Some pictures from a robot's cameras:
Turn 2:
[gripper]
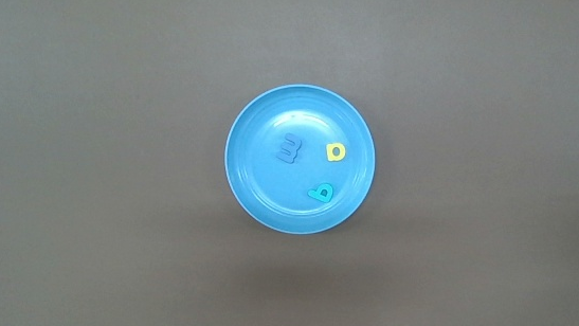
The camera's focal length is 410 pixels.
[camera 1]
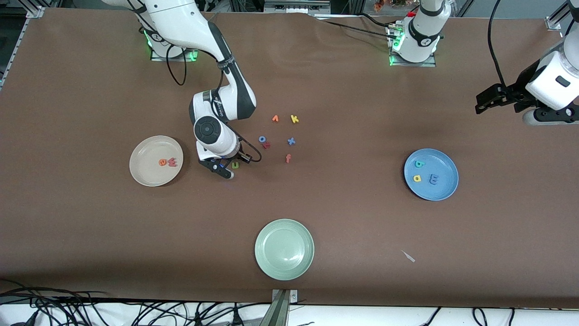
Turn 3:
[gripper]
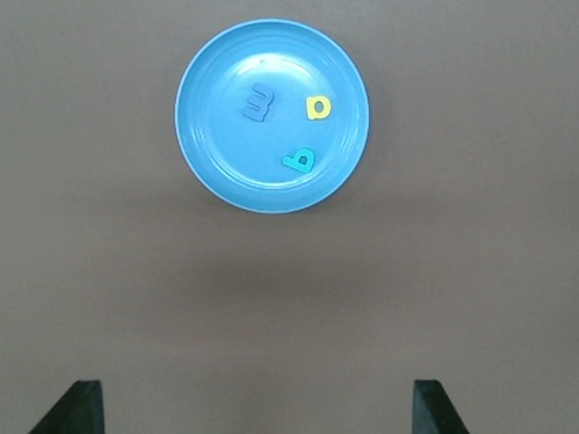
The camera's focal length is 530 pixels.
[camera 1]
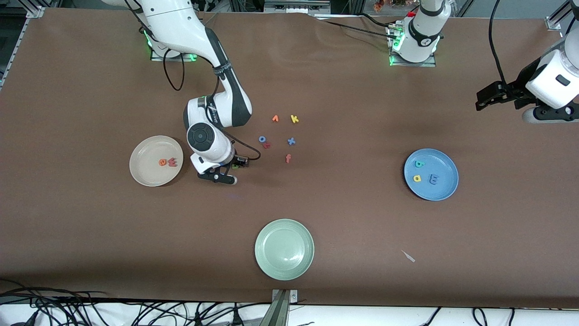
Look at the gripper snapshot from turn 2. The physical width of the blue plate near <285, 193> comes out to 19.8 cm.
